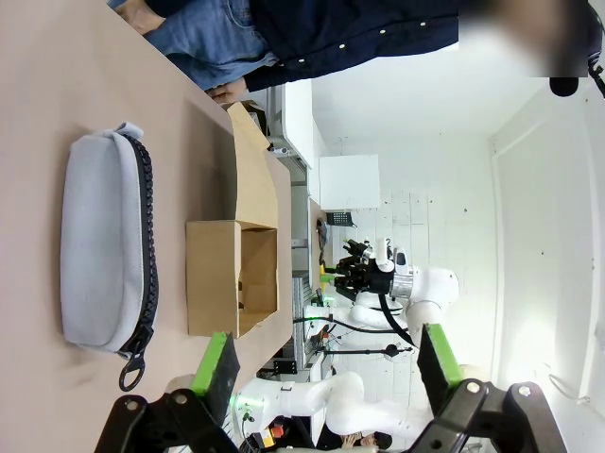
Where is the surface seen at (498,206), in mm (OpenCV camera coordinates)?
(2037, -266, 3164)

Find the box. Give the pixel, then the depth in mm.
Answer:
(232, 276), 502 mm

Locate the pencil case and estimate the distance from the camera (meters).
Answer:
[108,247], 0.276 meters

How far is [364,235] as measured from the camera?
3.394m

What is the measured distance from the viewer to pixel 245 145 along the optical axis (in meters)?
0.561

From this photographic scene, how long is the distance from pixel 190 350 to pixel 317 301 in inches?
71.68

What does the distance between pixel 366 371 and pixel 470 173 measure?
7.715 feet

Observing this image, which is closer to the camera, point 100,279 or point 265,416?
point 100,279

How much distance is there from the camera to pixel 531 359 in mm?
2333

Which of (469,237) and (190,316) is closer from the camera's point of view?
(190,316)

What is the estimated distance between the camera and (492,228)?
3.194 metres

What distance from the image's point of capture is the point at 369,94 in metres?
2.547

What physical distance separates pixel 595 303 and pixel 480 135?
217.8 centimetres

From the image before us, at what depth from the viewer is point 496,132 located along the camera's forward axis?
3.042m

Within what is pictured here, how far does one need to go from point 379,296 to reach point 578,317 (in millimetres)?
1905

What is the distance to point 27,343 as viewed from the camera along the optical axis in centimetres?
22.2

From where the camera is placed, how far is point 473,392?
8.5 cm

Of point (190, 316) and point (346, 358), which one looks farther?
point (346, 358)

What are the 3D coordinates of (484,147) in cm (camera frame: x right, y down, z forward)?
(191.9, -88.9, 320.1)
